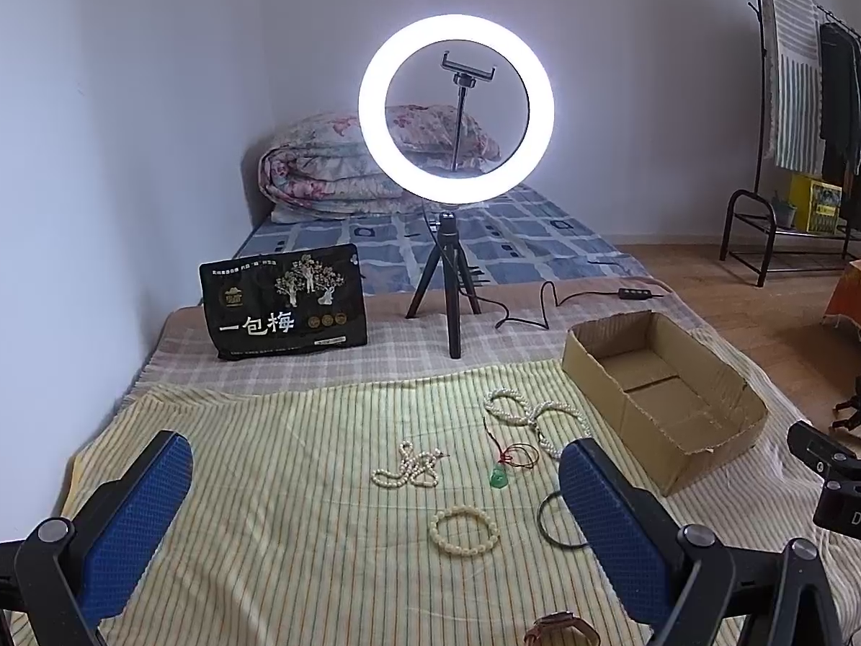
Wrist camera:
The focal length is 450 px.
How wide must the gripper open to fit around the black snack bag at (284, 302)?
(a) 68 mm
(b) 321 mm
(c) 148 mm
(c)
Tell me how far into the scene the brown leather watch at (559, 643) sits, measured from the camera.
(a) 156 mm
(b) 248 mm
(b)
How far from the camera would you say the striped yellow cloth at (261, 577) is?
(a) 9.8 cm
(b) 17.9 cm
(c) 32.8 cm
(c)
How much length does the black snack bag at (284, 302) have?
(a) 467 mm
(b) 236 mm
(b)
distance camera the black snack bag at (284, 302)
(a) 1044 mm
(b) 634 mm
(b)
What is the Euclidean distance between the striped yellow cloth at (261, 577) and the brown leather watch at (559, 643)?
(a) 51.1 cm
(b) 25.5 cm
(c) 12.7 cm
(b)
